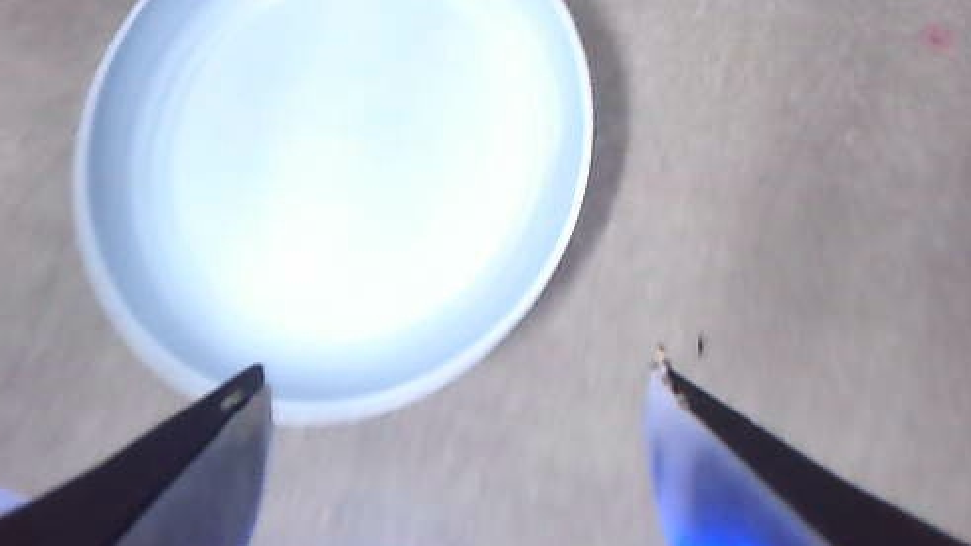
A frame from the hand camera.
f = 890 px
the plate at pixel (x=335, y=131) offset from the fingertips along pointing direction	23.6 centimeters
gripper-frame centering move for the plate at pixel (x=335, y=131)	Left by 4.9 centimeters, down by 2.4 centimeters
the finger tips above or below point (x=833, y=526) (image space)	Above
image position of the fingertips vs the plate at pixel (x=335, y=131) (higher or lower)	Lower
